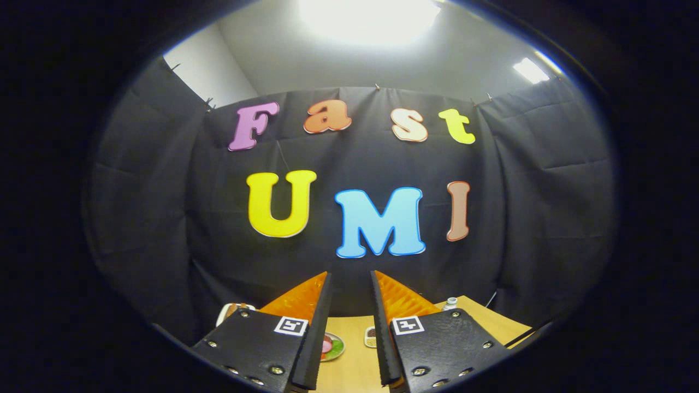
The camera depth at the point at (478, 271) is 0.746 metres.
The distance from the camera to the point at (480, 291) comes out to 0.743 metres.
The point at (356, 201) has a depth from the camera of 0.717 metres.
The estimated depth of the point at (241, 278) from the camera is 0.649 metres.
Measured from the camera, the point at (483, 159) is 0.782 metres away.
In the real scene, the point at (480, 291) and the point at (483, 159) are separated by 0.889 metres, point to point.
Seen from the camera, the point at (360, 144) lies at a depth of 0.749 metres.
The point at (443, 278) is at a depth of 0.733 metres.
